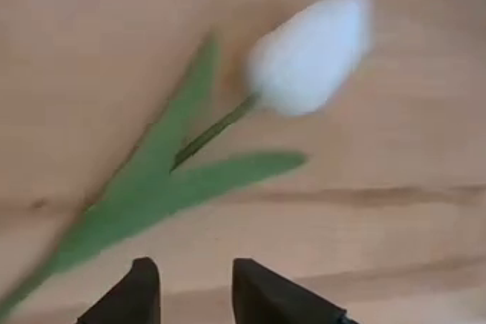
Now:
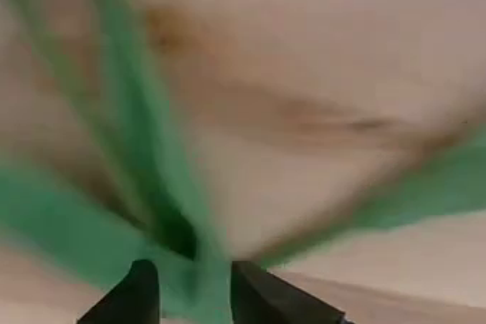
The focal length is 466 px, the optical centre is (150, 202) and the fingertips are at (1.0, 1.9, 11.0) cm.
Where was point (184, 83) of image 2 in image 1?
out of view
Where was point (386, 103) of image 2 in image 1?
[40, 190]
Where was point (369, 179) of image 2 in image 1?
[51, 238]
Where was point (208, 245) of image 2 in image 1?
out of view
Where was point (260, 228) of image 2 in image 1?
out of view
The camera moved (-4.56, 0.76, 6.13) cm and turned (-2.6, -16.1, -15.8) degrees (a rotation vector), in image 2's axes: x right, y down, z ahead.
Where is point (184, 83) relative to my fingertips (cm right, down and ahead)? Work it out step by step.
Same point in image 1: out of view, so can't triangulate
Depth ≈ 11.1 cm
Right of the camera = (x - centre x) * depth / focal length = (184 - 150) * 11.1 / 466 = 0.8 cm
Down from the camera = (y - centre y) * depth / focal length = (83 - 202) * 11.1 / 466 = -2.8 cm
From the fingertips = (right, down, depth) - fingertips = (0.8, -2.8, 11.1) - (1.0, 1.9, 11.0) = (-0.2, -4.7, 0.1) cm
Would closing now pinch that exact spot? no
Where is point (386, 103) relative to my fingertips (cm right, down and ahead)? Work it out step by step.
Same point in image 1: (40, 190)
Lens distortion: small
With the camera's turn undone = (40, 190) rotated by (2.6, 16.1, 15.8) degrees = (181, 158)
Disparity in x = 181 - 386 = -205 px
Pixels from centre = 181 - 150 = 31 px
Depth = (focal length * move right - pixels from centre * move ahead) / disparity = (466 * (-4.56) - 31 * 6.13) / (-205) = (-2124.96 - 190.03) / (-205) = -2314.99 / (-205) = 11.3 cm
Right of the camera = (x - centre x) * depth / focal length = (386 - 150) * 11.3 / 466 = 5.7 cm
Down from the camera = (y - centre y) * depth / focal length = (103 - 202) * 11.3 / 466 = -2.4 cm
From the fingertips = (right, down, depth) - fingertips = (5.7, -2.4, 11.3) - (1.0, 1.9, 11.0) = (4.7, -4.3, 0.3) cm
Would closing now pinch that exact spot? no
